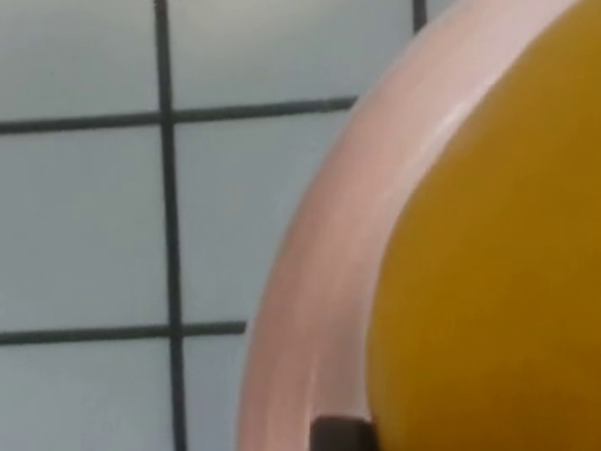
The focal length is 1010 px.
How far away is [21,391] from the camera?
0.192 meters

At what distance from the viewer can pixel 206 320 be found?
0.623 ft

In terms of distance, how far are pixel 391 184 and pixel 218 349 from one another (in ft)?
0.147

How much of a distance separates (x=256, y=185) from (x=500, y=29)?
0.051 meters

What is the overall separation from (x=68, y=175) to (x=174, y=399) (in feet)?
0.156

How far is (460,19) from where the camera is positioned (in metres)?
0.171

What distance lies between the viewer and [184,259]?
191mm

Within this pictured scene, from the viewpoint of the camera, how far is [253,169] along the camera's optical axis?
0.628ft

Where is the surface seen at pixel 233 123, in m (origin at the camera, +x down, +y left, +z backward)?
(-0.019, 0.013, -0.192)

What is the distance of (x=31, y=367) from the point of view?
0.631 feet

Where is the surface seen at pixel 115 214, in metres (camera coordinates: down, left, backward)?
(-0.002, 0.035, -0.193)

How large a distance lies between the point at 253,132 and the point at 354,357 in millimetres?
47

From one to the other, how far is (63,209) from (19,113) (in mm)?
21

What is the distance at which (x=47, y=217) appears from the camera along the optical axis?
194 millimetres

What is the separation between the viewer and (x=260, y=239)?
19.0cm

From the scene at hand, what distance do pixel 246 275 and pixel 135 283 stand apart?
2.1 cm

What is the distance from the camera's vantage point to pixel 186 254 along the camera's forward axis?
0.628ft

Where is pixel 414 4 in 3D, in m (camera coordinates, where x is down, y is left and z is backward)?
(-0.041, -0.021, -0.191)
